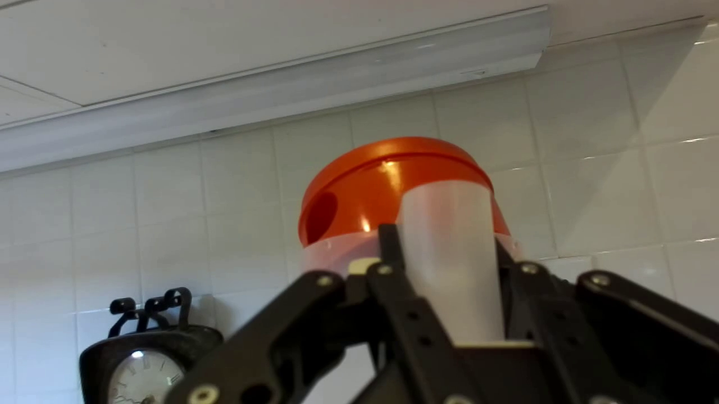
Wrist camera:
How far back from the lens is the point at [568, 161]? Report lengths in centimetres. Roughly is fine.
49
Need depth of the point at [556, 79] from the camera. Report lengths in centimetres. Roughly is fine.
50
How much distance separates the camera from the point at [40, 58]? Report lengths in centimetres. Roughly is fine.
38
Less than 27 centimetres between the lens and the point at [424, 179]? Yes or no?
Yes.
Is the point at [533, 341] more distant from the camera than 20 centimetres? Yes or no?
No.
